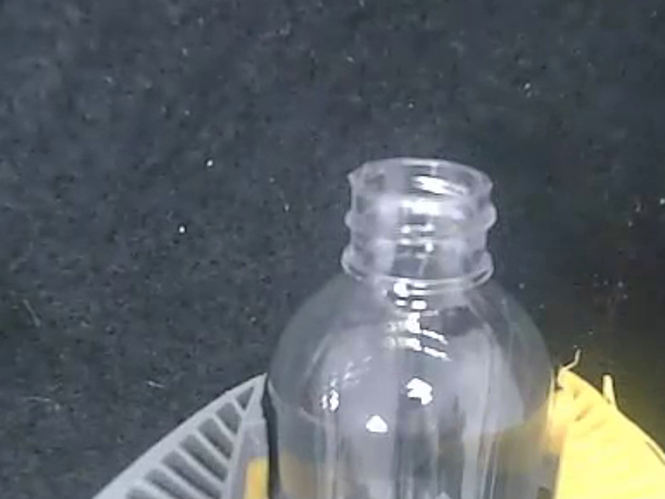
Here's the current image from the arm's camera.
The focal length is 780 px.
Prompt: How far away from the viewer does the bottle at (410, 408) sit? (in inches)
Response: That's 4.1 in.

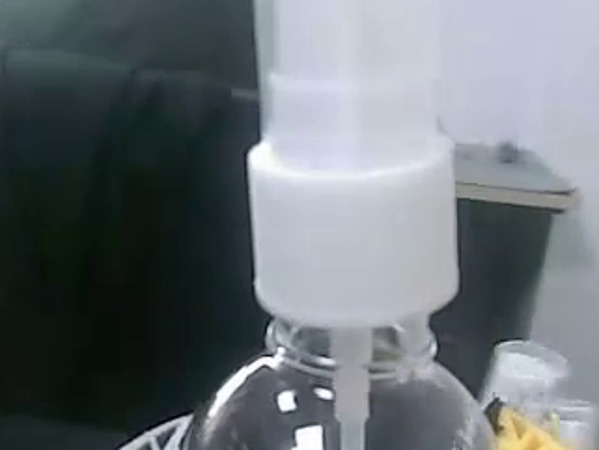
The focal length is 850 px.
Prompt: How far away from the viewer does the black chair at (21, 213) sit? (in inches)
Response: That's 20.8 in.

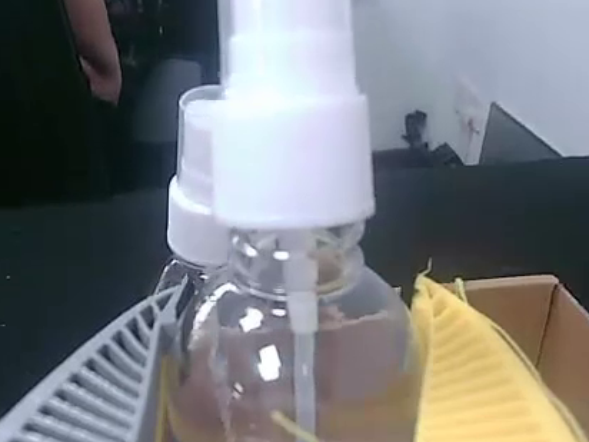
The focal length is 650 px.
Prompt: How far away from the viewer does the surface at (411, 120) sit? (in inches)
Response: That's 64.6 in.

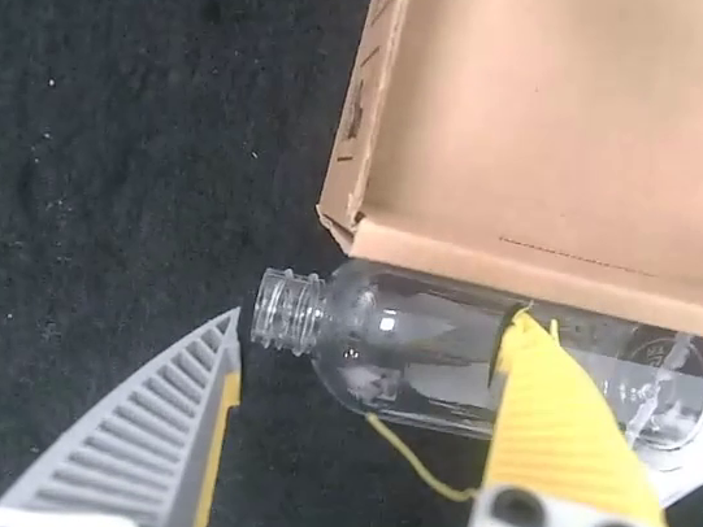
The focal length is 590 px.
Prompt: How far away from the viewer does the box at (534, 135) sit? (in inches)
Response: That's 6.5 in.

